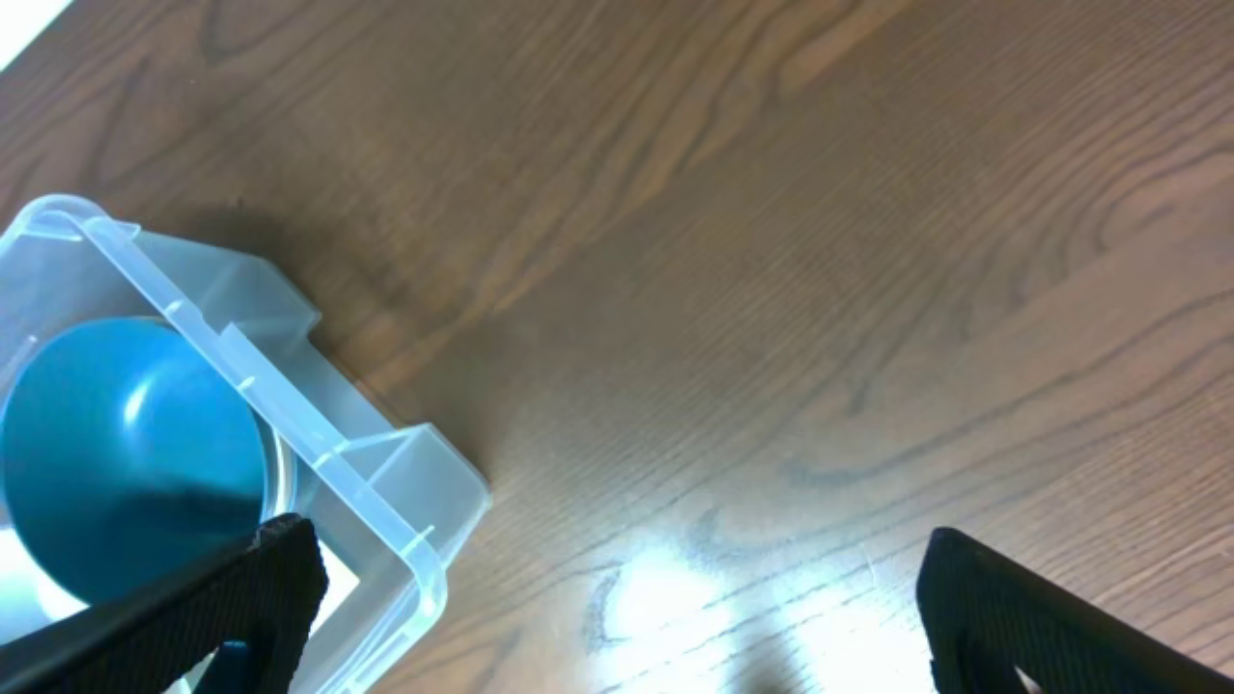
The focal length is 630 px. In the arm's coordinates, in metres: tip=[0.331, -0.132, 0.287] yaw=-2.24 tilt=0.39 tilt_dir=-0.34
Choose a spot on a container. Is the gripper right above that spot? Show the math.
Container: at (392, 494)
Going straight down, the gripper lands at: (679, 374)
Error right in the picture ≈ -0.141 m
Error up in the picture ≈ -0.054 m
Picture right, in the arm's axes = (cos(yaw), sin(yaw)) = (cos(-2.24), sin(-2.24)) = (-0.620, -0.784)
Picture up, in the arm's axes = (-sin(yaw), cos(yaw)) = (0.784, -0.620)
Move = error right × picture right + error up × picture up = -0.141 × (-0.620, -0.784) + (-0.054) × (0.784, -0.620) = (0.045, 0.144) m
New position = tip + move = (0.331, -0.132) + (0.045, 0.144) = (0.376, 0.012) m
Length of the move = √(0.045² + 0.144²) = 0.151 m
Lined up (within 0.02 m)? 0.151 ≥ 0.02, so no
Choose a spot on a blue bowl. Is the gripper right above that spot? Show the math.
Blue bowl: at (130, 434)
Going straight down, the gripper lands at: (679, 374)
Error right in the picture ≈ -0.354 m
Error up in the picture ≈ -0.042 m
Picture right, in the arm's axes = (cos(yaw), sin(yaw)) = (cos(-2.24), sin(-2.24)) = (-0.620, -0.784)
Picture up, in the arm's axes = (-sin(yaw), cos(yaw)) = (0.784, -0.620)
Move = error right × picture right + error up × picture up = -0.354 × (-0.620, -0.784) + (-0.042) × (0.784, -0.620) = (0.187, 0.304) m
New position = tip + move = (0.331, -0.132) + (0.187, 0.304) = (0.518, 0.172) m
Length of the move = √(0.187² + 0.304²) = 0.357 m
Lined up (within 0.02 m)? 0.357 ≥ 0.02, so no
